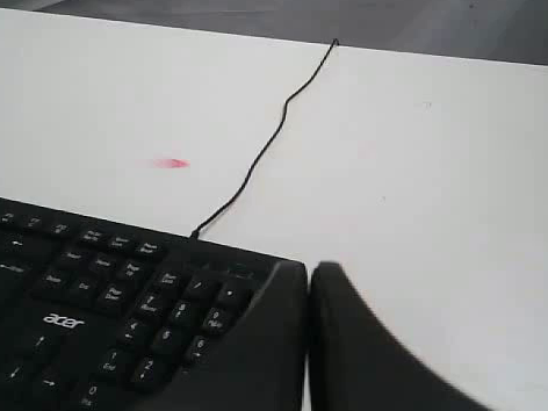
Could you tell me how far apart the spot at pixel (269, 131) and the spot at pixel (229, 261) really are, in millimetres? About 195 millimeters
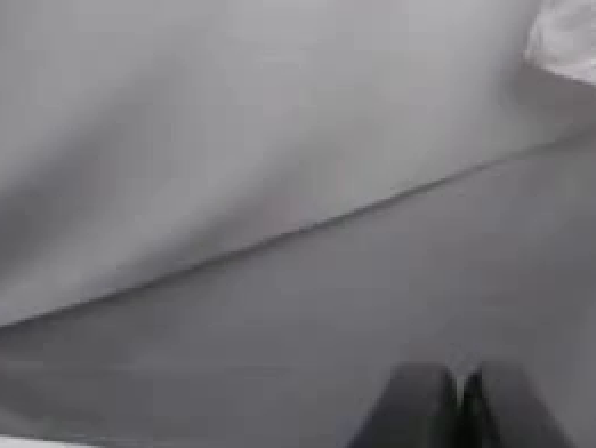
Could you tell me how far apart the spot at pixel (334, 138) and the spot at pixel (332, 348) really are, in millimetres? About 255 millimeters
